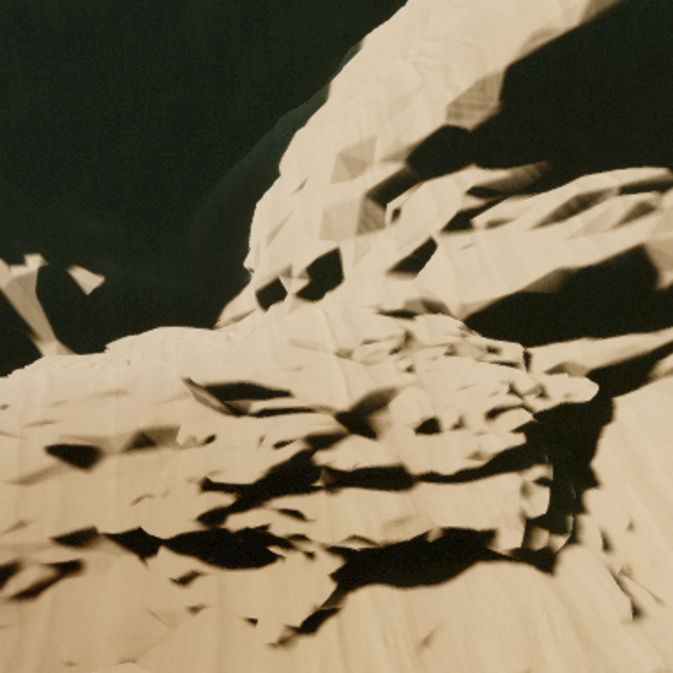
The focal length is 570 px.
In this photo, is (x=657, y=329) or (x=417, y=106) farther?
(x=417, y=106)

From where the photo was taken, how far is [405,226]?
15481 mm

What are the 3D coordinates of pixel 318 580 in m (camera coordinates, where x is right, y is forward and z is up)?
(-0.31, 9.03, -4.11)

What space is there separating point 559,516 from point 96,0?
25.7 metres

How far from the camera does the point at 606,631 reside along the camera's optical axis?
25.9ft

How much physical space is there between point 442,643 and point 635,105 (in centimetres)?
1385

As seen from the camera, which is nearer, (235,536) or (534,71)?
(235,536)

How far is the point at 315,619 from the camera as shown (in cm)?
874

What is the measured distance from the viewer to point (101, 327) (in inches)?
790

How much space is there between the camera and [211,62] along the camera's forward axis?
86.5ft

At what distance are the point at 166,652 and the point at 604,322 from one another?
38.5 ft

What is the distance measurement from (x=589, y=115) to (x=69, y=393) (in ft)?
46.3

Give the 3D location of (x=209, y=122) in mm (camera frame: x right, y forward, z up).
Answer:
(-5739, 26540, 9326)

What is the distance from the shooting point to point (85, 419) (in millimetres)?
11909

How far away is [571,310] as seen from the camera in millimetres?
13638

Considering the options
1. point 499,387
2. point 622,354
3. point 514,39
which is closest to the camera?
point 499,387

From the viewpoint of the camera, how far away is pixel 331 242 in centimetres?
1675

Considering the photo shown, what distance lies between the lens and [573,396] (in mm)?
12092

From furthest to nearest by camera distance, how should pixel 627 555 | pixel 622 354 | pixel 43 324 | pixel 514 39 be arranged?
pixel 43 324
pixel 514 39
pixel 622 354
pixel 627 555

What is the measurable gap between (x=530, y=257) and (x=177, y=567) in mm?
10265

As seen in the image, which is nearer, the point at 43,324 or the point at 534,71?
the point at 534,71

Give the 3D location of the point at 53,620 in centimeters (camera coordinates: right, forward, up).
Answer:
(-528, 977, -531)

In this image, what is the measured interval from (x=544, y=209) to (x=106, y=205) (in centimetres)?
1772
